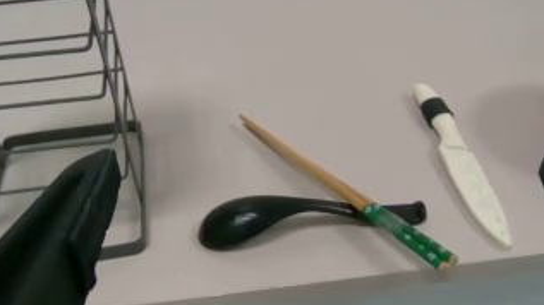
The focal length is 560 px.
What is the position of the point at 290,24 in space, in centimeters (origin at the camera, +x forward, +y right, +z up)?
(68.7, 2.3, 15.0)

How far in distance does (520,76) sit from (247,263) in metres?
0.36

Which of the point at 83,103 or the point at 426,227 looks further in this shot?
the point at 83,103

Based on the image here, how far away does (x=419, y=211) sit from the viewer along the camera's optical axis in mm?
408

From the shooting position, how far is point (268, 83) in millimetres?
576

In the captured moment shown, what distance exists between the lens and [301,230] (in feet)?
1.32

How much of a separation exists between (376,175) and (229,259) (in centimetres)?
14.2

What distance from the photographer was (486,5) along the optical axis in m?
0.72

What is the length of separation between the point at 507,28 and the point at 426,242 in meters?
0.41

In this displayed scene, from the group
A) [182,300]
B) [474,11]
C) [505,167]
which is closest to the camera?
[182,300]

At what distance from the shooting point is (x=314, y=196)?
16.99 inches

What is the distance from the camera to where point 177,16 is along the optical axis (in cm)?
71.5

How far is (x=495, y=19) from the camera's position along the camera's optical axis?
68.8 centimetres

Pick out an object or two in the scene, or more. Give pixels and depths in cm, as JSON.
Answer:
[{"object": "white knife", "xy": [464, 184], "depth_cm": 43.0}, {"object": "black spoon", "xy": [244, 220], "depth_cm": 38.7}]

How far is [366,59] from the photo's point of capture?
2.007 feet

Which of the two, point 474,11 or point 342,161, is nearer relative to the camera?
point 342,161

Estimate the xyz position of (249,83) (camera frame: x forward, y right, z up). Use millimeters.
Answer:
(577, -22, 68)

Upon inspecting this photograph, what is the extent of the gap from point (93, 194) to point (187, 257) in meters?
0.28
